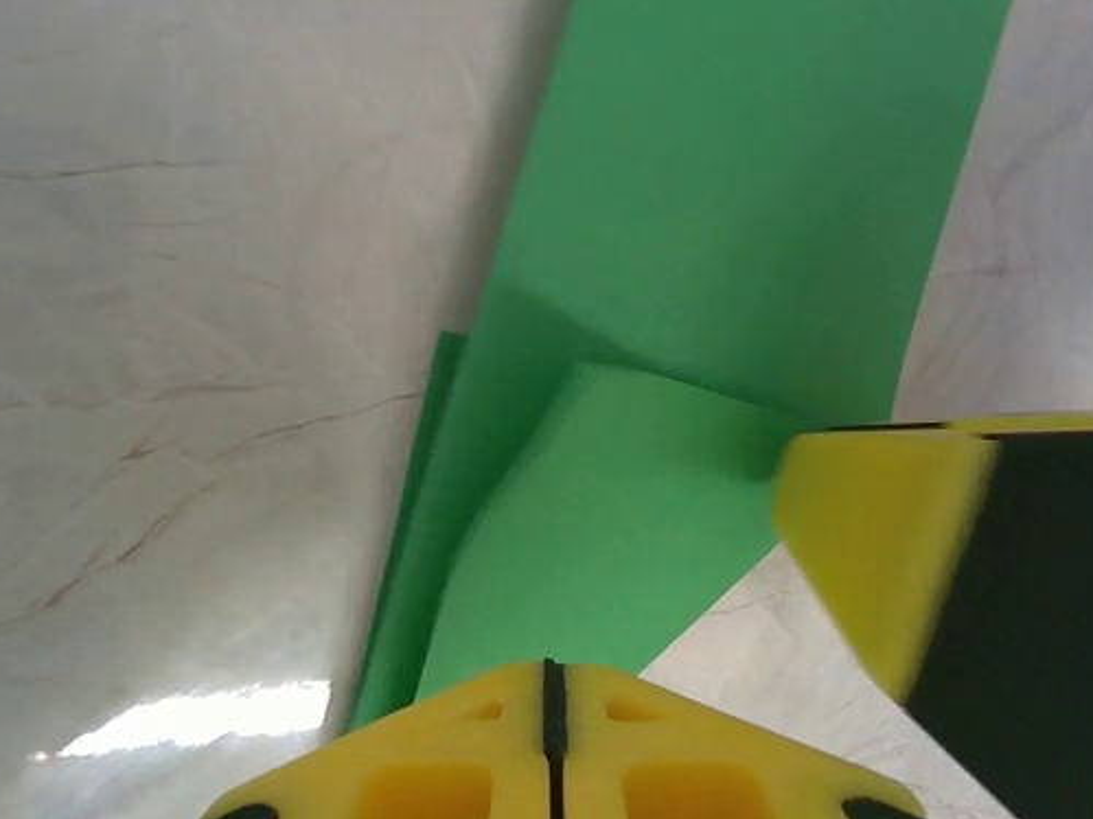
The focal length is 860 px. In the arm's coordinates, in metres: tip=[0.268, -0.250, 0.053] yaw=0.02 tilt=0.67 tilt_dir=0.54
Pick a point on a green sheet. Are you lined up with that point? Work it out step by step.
Green sheet: pixel (783, 31)
Spot straight below the gripper: (417, 610)
Gap right in the picture ≈ 0.066 m
Gap up in the picture ≈ 0.086 m
Picture right, in the arm's axes = (cos(yaw), sin(yaw)) = (cos(0.02), sin(0.02)) = (1.000, 0.020)
Picture up, in the arm's axes = (-sin(yaw), cos(yaw)) = (-0.020, 1.000)
Move = gap right × picture right + gap up × picture up = 0.066 × (1.000, 0.020) + 0.086 × (-0.020, 1.000) = (0.064, 0.087) m
Goal = tip + move = (0.268, -0.250) + (0.064, 0.087) = (0.332, -0.163) m
Distance to move = √(0.064² + 0.087²) = 0.108 m
Lined up (within 0.02 m)? 0.108 ≥ 0.02, so no
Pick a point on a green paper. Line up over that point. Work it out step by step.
Green paper: pixel (631, 513)
Spot straight below the gripper: (417, 610)
Gap right in the picture ≈ 0.036 m
Gap up in the picture ≈ 0.009 m
Picture right, in the arm's axes = (cos(yaw), sin(yaw)) = (cos(0.02), sin(0.02)) = (1.000, 0.020)
Picture up, in the arm's axes = (-sin(yaw), cos(yaw)) = (-0.020, 1.000)
Move = gap right × picture right + gap up × picture up = 0.036 × (1.000, 0.020) + 0.009 × (-0.020, 1.000) = (0.036, 0.010) m
Goal = tip + move = (0.268, -0.250) + (0.036, 0.010) = (0.304, -0.240) m
Distance to move = √(0.036² + 0.010²) = 0.037 m
Already lined up (within 0.02 m)? 0.037 ≥ 0.02, so no
